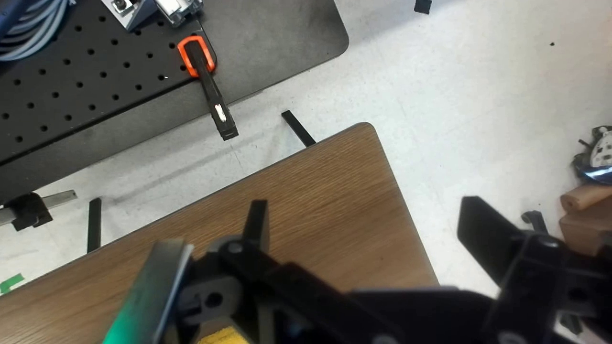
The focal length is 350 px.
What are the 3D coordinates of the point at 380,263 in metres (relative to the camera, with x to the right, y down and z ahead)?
(0.112, 0.136, 0.529)

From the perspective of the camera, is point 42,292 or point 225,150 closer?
point 42,292

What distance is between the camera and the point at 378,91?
3.991ft

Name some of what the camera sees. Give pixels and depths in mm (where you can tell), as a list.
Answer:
- pale floor [473, 96]: 1283 mm
- wood-grain table [334, 186]: 503 mm
- folded yellow towel [222, 337]

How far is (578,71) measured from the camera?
1350mm

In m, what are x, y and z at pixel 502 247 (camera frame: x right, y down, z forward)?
(0.068, 0.026, 0.121)

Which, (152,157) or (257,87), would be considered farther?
(152,157)

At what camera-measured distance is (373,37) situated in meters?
1.20

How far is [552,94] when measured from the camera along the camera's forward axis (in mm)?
1341

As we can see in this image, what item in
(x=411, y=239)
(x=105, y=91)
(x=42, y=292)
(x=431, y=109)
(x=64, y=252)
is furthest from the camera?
(x=431, y=109)

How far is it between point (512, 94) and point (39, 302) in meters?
1.48

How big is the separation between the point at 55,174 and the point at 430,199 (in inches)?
46.29

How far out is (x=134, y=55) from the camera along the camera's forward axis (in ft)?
1.20

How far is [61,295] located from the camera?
0.44 metres

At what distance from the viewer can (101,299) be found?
451mm

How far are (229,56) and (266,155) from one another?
0.79m

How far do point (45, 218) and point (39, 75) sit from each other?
0.621ft

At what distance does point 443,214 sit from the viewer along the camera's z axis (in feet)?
4.30
